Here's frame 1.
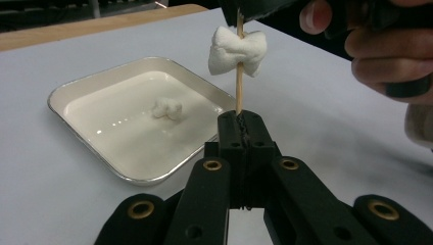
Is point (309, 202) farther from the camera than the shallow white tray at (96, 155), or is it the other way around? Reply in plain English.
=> Between point (309, 202) and the shallow white tray at (96, 155), the greater distance from the camera belongs to the shallow white tray at (96, 155).
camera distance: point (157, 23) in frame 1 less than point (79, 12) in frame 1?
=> yes
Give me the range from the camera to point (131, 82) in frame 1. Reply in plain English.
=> Relative to the camera, point (131, 82) in frame 1 sits at a depth of 26.9 cm.
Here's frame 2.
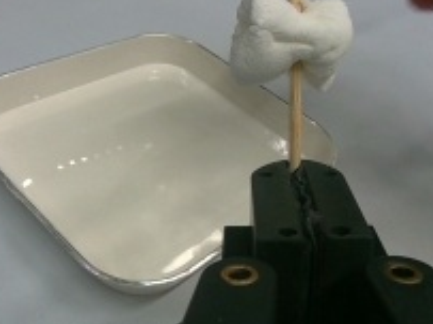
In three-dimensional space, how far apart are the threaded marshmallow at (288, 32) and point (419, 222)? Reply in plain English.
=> As the crow flies, the threaded marshmallow at (288, 32) to point (419, 222) is 17.4 cm.
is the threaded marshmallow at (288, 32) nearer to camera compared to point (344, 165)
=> yes
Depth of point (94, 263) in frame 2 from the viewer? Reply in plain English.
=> The camera depth at point (94, 263) in frame 2 is 19.2 cm.
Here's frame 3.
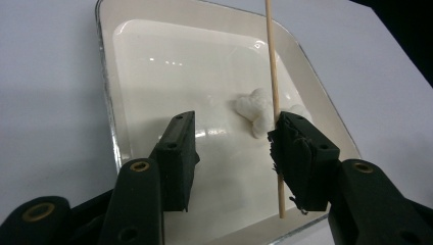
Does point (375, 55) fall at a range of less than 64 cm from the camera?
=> yes
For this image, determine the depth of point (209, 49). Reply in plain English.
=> Judging by eye, point (209, 49) is 15.6 cm from the camera.
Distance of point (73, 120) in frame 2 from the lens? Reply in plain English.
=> The distance from the camera to point (73, 120) in frame 2 is 25.5 cm.
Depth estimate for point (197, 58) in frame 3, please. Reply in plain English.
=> The camera is separated from point (197, 58) in frame 3 by 14.7 cm.
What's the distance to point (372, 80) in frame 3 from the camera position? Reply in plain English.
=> The distance between the lens and point (372, 80) in frame 3 is 26.6 cm.
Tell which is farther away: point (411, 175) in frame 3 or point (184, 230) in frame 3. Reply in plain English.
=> Depth comparison of point (411, 175) in frame 3 and point (184, 230) in frame 3: the farther is point (411, 175) in frame 3.
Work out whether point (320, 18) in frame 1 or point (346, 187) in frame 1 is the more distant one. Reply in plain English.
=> Measured from the camera, the farther of point (320, 18) in frame 1 and point (346, 187) in frame 1 is point (346, 187) in frame 1.
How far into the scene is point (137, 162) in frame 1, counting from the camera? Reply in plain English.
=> The camera is separated from point (137, 162) in frame 1 by 19.1 cm.
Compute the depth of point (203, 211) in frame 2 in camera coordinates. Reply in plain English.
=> The range from the camera to point (203, 211) in frame 2 is 22.2 cm.
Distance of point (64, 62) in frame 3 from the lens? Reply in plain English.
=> The distance between the lens and point (64, 62) in frame 3 is 10.8 cm.
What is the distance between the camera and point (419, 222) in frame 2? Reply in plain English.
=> Relative to the camera, point (419, 222) in frame 2 sits at a depth of 24.2 cm.
